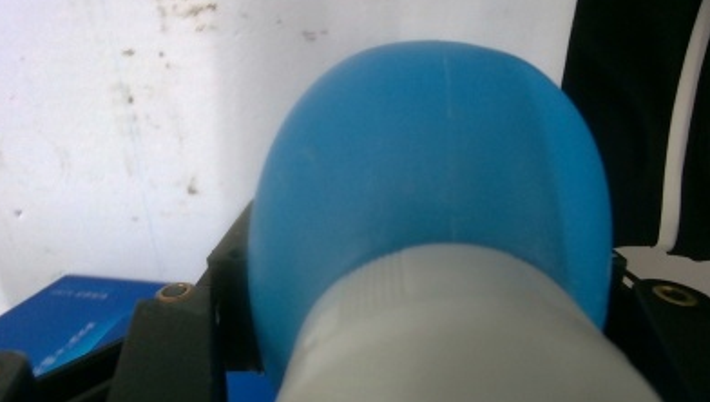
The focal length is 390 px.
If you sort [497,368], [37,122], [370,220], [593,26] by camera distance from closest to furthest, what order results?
[497,368]
[370,220]
[37,122]
[593,26]

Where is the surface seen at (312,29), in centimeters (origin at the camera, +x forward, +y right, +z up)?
(25.3, -2.7, 11.0)

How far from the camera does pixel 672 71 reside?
0.31 meters

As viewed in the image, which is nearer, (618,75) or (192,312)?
(192,312)

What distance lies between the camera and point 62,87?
0.28 m

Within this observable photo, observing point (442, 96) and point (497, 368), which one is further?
point (442, 96)

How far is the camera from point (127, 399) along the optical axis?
0.192ft

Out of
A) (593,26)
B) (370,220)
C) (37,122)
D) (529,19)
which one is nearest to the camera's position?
(370,220)

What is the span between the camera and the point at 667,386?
0.217 feet

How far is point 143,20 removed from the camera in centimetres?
26.1

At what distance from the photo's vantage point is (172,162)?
0.964 ft

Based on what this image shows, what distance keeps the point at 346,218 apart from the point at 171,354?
0.129 ft

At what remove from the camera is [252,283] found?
89mm

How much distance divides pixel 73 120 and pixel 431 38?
262mm

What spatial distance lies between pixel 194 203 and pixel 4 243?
0.595 feet

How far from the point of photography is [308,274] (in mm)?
79

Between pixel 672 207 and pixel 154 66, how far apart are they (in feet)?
1.42

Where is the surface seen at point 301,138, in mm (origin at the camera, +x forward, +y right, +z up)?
(84, -11, 13)

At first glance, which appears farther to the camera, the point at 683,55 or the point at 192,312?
the point at 683,55

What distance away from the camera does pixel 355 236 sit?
0.252ft

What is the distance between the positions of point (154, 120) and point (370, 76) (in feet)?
0.82

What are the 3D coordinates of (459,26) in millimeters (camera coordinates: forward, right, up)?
(244, 65, 109)

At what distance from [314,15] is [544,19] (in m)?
0.14
